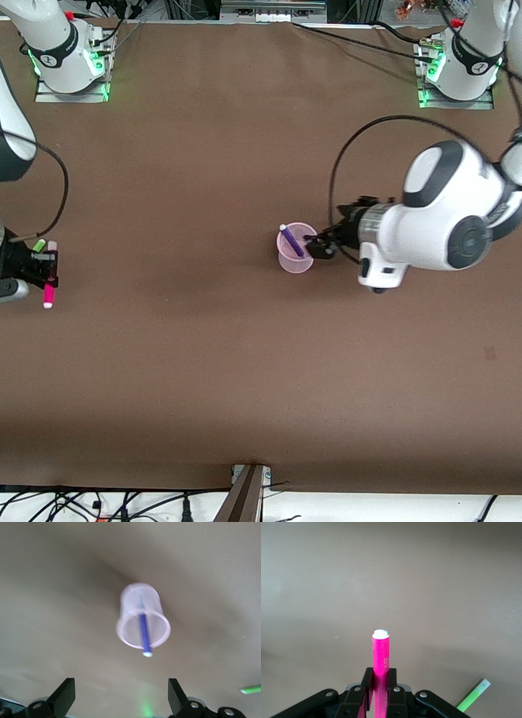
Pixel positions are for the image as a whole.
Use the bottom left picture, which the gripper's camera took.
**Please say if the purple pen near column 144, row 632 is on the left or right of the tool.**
right

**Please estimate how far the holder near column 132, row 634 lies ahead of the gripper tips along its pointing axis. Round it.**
6 inches

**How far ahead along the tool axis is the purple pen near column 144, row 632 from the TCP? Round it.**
6 inches

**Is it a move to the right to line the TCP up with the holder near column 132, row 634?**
yes

